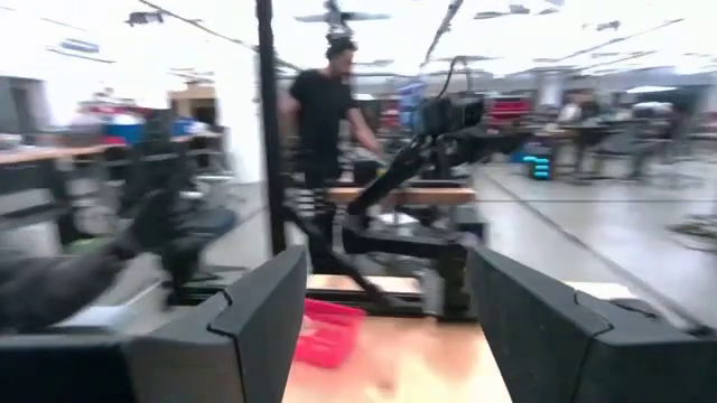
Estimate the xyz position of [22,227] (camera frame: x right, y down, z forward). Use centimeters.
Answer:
(-275.1, 23.5, 297.0)

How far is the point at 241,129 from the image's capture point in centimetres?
508.3

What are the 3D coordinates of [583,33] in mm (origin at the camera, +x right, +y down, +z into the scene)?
(3161, -2327, 5033)

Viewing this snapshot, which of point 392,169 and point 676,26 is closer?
point 392,169

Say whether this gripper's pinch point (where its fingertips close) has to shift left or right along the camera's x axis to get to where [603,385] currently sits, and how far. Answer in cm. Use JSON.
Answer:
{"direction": "right", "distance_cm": 2.8}

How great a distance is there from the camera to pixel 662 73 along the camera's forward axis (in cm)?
496.9

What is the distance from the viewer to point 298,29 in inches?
190.15

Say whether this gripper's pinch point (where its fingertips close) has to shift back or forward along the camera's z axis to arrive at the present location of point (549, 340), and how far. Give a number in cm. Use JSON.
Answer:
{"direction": "back", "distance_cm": 4.0}

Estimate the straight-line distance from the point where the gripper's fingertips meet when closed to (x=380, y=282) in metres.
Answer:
0.786

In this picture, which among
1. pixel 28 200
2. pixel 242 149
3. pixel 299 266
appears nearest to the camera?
pixel 299 266

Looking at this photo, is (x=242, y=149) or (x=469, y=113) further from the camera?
(x=242, y=149)

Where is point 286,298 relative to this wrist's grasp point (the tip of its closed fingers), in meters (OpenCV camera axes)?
(-0.027, 0.004, -0.026)

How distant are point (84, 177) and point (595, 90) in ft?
21.047

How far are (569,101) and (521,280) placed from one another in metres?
6.218

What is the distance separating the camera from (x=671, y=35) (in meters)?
4.852

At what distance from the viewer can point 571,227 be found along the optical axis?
368.7cm

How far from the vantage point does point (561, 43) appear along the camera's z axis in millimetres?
5077

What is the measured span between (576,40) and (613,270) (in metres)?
3.784

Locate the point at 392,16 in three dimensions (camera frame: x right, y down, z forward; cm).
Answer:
(47.3, -242.5, 478.9)

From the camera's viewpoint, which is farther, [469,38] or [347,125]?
[469,38]

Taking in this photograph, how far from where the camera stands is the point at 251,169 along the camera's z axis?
17.059 feet

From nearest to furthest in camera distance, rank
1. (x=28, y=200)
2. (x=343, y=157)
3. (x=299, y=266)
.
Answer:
(x=299, y=266)
(x=343, y=157)
(x=28, y=200)

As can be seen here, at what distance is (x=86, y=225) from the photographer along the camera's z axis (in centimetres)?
331.3

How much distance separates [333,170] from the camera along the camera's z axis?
240.2 centimetres

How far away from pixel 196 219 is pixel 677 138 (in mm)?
6261

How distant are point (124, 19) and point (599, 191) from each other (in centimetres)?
674.7

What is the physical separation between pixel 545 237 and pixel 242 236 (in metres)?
2.926
